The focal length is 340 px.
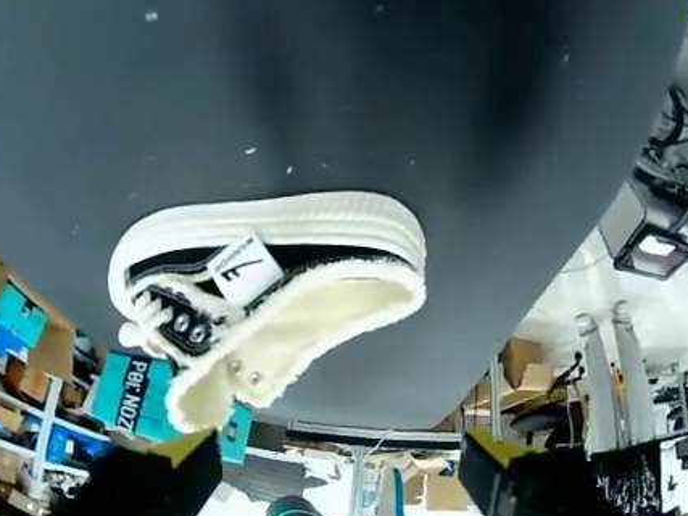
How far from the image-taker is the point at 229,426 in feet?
2.191

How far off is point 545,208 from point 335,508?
3296mm

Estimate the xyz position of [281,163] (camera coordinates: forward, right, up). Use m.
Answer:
(0.183, -0.035, 0.054)

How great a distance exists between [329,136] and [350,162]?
19 millimetres

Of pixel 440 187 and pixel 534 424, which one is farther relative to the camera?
pixel 534 424

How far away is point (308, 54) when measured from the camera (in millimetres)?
130

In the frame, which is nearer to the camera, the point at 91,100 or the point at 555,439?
the point at 91,100

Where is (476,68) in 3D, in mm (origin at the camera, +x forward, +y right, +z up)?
(125, 58, 85)

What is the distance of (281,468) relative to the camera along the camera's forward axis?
270.9 cm

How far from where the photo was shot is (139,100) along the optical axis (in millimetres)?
149

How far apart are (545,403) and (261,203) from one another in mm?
2389

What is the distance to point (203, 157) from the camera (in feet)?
0.596

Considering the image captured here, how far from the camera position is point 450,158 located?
0.166 meters

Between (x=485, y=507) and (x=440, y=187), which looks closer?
(x=485, y=507)

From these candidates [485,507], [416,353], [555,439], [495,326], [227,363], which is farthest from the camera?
[555,439]

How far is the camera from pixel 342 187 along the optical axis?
192mm

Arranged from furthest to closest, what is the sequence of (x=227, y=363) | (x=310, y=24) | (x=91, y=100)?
(x=227, y=363) → (x=91, y=100) → (x=310, y=24)

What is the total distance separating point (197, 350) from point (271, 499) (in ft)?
10.875

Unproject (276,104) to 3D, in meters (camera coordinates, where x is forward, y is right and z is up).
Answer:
(0.152, -0.032, 0.077)

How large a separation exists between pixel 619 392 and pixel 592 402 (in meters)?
0.179

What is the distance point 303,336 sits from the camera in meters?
0.222

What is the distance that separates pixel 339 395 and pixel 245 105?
0.505 meters

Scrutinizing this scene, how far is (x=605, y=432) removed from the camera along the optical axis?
1.111 meters
